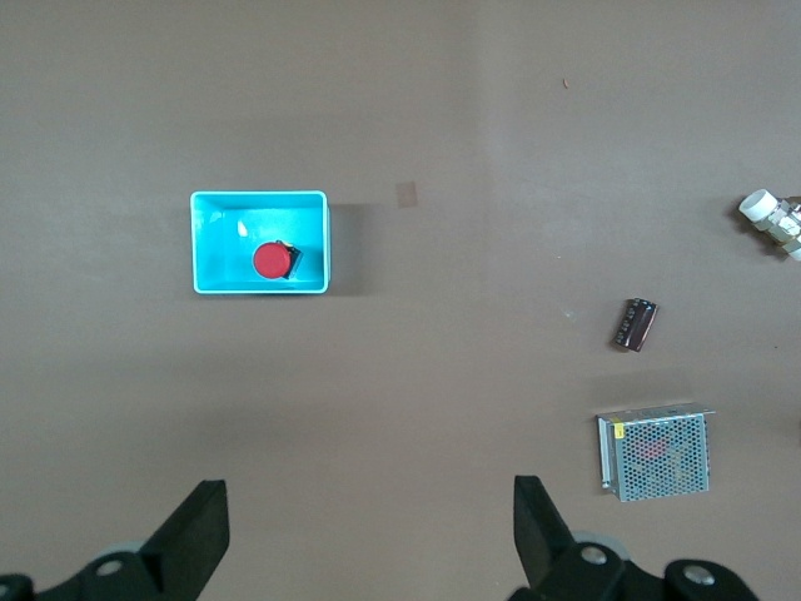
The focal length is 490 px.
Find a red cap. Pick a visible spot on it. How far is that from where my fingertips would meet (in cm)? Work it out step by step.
Where the fingertips would meet: pixel (373, 489), depth ≈ 16.4 cm
Red cap: pixel (270, 259), depth ≈ 51.5 cm
Ahead = object depth − fingertip depth = 51.5 − 16.4 = 35.1 cm
Right of the fingertips ≈ -13.1 cm
Down from the fingertips ≈ -11.1 cm
Straight-line distance = √(ahead² + right² + down²) = √(35.1² + (-13.1)² + (-11.1)²) = 39.1 cm
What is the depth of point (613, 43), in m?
0.571
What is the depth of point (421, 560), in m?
0.623
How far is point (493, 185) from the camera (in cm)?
58.4
